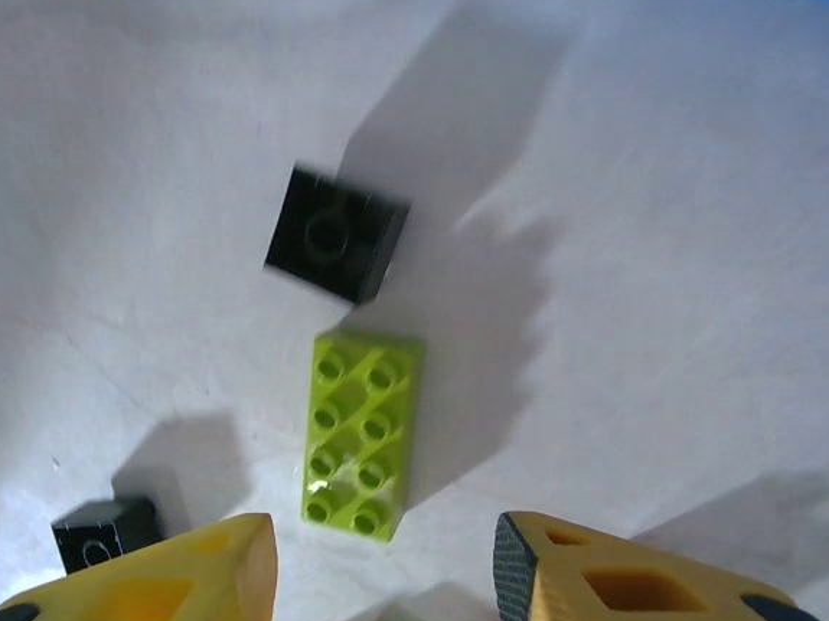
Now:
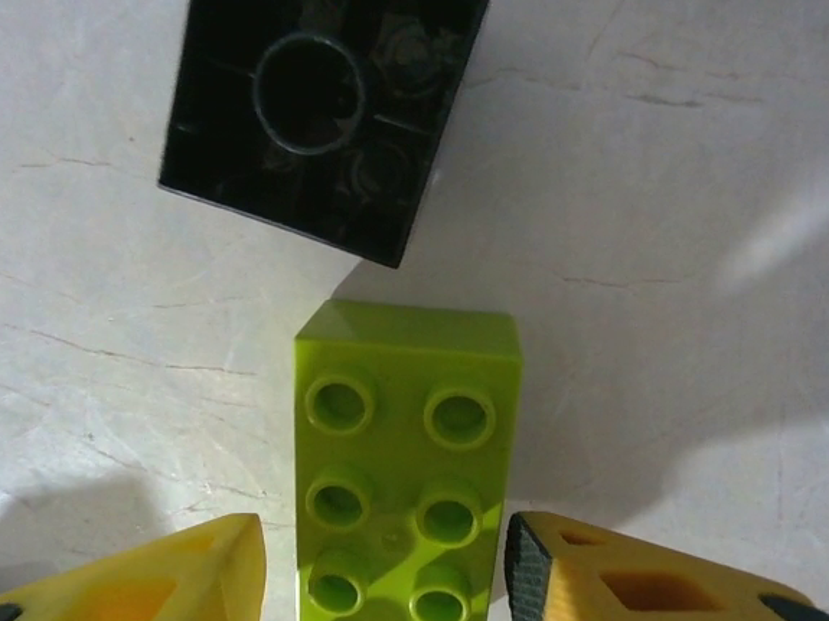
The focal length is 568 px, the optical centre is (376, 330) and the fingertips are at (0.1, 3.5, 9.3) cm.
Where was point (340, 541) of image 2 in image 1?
[324, 441]
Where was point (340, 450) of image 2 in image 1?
[327, 393]
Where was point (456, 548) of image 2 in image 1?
[378, 448]
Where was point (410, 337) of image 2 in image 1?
[365, 342]
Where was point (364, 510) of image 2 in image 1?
[334, 422]
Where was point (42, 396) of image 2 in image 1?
[185, 366]
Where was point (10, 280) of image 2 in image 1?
[181, 303]
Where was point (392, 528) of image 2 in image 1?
[348, 436]
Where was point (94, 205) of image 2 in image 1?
[229, 272]
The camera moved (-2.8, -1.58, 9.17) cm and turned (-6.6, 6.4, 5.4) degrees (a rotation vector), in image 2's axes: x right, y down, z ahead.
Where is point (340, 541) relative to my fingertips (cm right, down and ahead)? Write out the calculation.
In image 1: (324, 441)
Lens distortion: small
Without the rotation = (324, 441) rotated by (6.6, -6.4, -5.4) degrees = (268, 383)
Disparity in y = 383 − 541 = -158 px
Pixels from centre = 383 − 330 = 53 px
Depth = (focal length × move down − pixels from centre × move ahead) / disparity = (568 × (-1.58) − 53 × 9.17) / (-158) = (-897.44 − 486.01) / (-158) = -1383.45 / (-158) = 8.8 cm
Right of the camera = (x − centre x) × depth / focal length = (340 − 376) × 8.8 / 568 = -0.6 cm
Down from the camera = (y − centre y) × depth / focal length = (541 − 330) × 8.8 / 568 = 3.3 cm
Offset = (right, down, depth) − fingertips = (-0.6, 3.3, 8.8) − (0.1, 3.5, 9.3) = (-0.7, -0.2, -0.5) cm
Between the fingers? yes
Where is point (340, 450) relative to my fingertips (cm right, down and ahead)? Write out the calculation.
In image 1: (327, 393)
Lens distortion: small
Without the rotation = (327, 393) rotated by (6.6, -6.4, -5.4) degrees = (266, 335)
Disparity in y = 335 − 450 = -115 px
Pixels from centre = 335 − 330 = 5 px
Depth = (focal length × move down − pixels from centre × move ahead) / disparity = (568 × (-1.58) − 5 × 9.17) / (-115) = (-897.44 − 45.85) / (-115) = -943.29 / (-115) = 8.2 cm
Right of the camera = (x − centre x) × depth / focal length = (340 − 376) × 8.2 / 568 = -0.5 cm
Down from the camera = (y − centre y) × depth / focal length = (450 − 330) × 8.2 / 568 = 1.7 cm
Offset = (right, down, depth) − fingertips = (-0.5, 1.7, 8.2) − (0.1, 3.5, 9.3) = (-0.6, -1.8, -1.1) cm
Between the fingers? no
